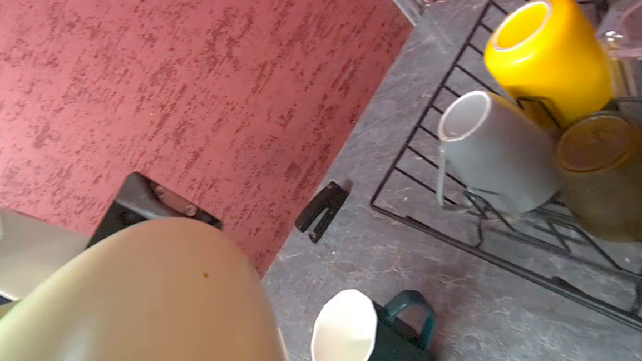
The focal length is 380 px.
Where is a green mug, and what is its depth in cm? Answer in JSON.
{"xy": [371, 354], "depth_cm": 32.3}
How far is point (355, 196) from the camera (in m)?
0.64
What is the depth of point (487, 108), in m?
0.32
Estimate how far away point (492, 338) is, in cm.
36.1
